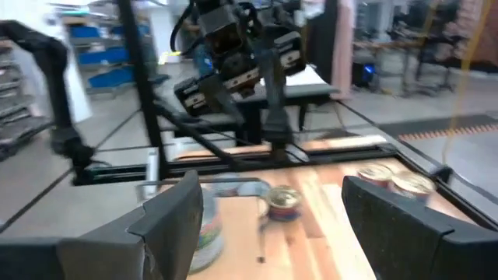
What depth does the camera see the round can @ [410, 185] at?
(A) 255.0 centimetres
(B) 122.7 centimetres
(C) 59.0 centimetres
(C)
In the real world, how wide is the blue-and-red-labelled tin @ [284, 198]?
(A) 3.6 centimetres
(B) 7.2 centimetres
(B)
